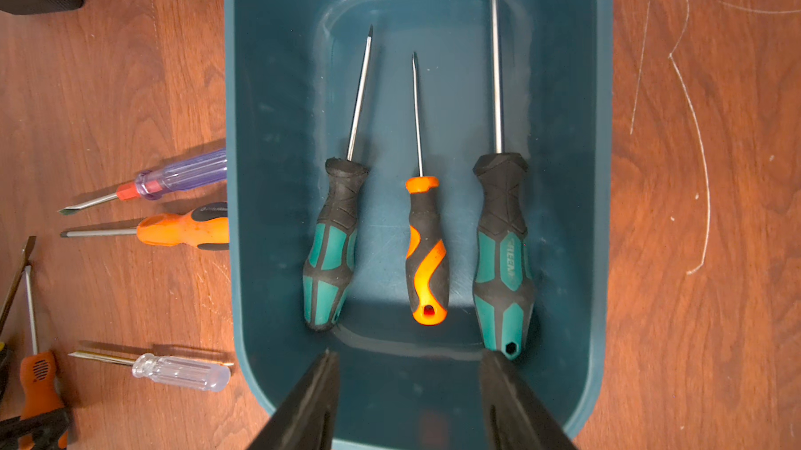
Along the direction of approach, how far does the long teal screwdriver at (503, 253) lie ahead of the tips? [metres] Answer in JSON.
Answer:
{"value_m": 0.066}
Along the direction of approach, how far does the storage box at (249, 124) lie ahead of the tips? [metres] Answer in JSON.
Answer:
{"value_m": 0.088}
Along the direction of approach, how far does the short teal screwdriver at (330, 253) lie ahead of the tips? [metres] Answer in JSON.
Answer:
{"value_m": 0.080}
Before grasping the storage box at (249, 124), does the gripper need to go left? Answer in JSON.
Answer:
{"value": true}
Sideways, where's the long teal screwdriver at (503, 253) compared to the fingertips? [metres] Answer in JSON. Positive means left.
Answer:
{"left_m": -0.044}
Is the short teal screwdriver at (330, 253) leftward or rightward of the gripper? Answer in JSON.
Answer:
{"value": "left"}
